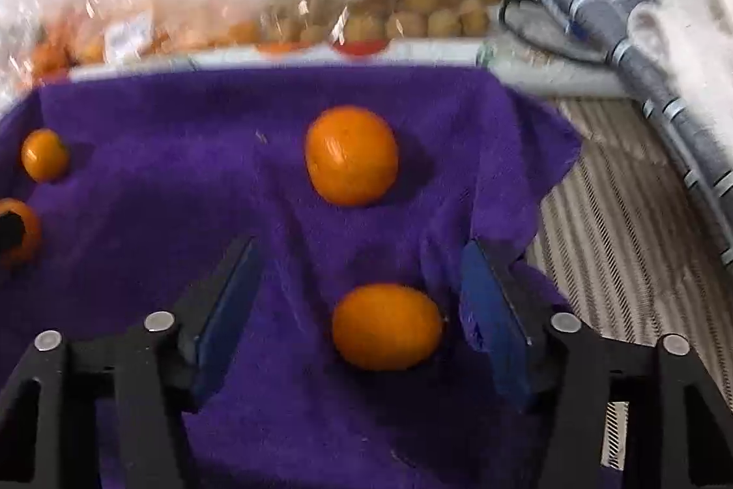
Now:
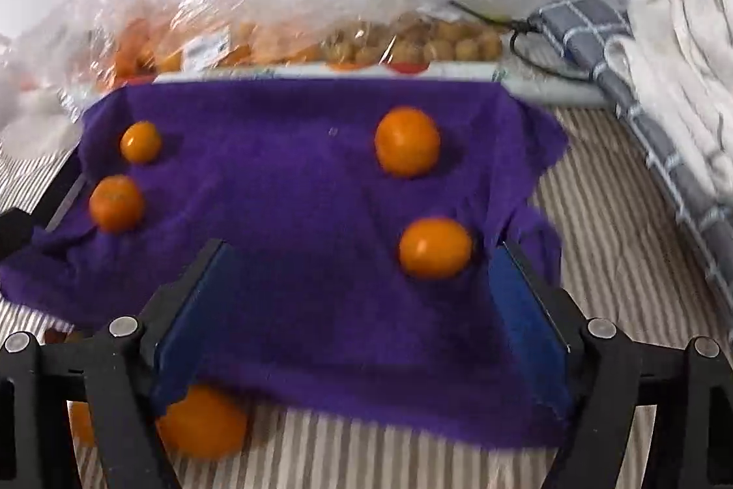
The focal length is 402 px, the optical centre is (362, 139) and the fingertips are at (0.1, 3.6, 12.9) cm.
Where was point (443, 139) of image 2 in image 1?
[404, 151]
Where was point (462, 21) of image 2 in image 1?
out of view
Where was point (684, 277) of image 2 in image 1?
[728, 337]
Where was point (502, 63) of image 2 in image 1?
[489, 41]
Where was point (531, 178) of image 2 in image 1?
[531, 202]
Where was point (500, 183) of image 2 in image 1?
[486, 210]
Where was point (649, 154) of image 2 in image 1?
[692, 169]
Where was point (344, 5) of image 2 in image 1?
out of view
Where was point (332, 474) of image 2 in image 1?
out of view
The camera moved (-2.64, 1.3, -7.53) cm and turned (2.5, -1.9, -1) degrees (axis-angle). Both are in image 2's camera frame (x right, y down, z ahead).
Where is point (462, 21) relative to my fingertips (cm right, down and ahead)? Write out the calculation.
Match in image 1: out of view, so can't triangulate
Depth by eye ≈ 33.7 cm
Right of the camera ≈ 8.9 cm
Down from the camera ≈ -10.4 cm
From the fingertips = (right, down, depth) - fingertips = (8.9, -10.4, 33.7) - (0.1, 3.6, 12.9) = (8.8, -14.0, 20.8) cm
Would closing now pinch that exact spot? no
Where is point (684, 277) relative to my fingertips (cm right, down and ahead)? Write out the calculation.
Match in image 1: (728, 337)
Lens distortion: too large to triangulate
Depth by eye ≈ 17.4 cm
Right of the camera ≈ 19.5 cm
Down from the camera ≈ 8.3 cm
From the fingertips = (right, down, depth) - fingertips = (19.5, 8.3, 17.4) - (0.1, 3.6, 12.9) = (19.4, 4.7, 4.5) cm
Would closing now pinch that exact spot? no
